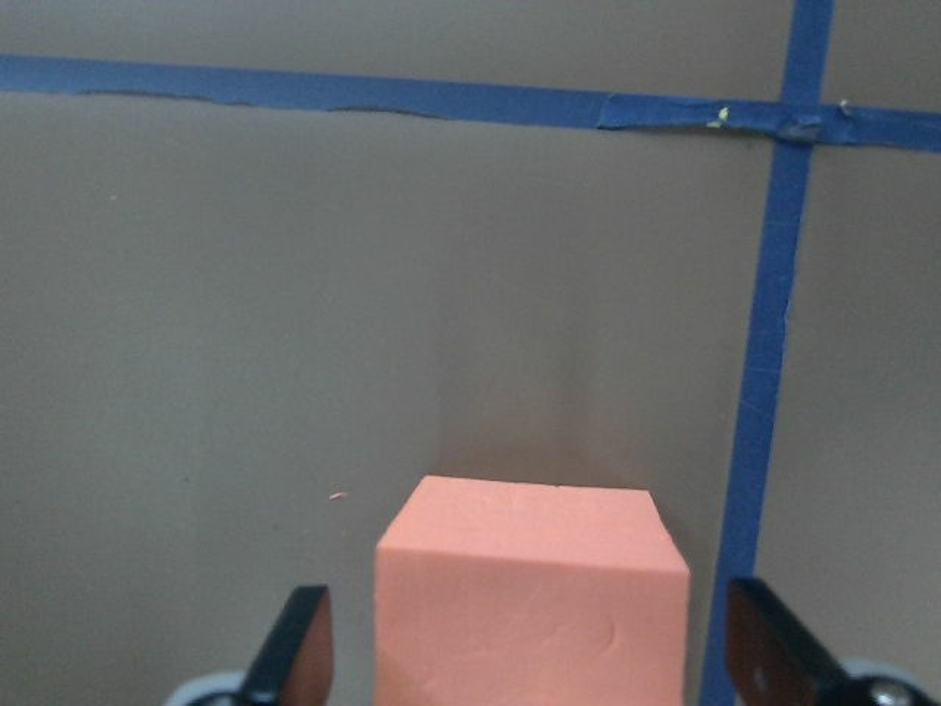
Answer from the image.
Query: the orange block less than 0.02 metres from the end effector fingertips
True or false?
Result: false
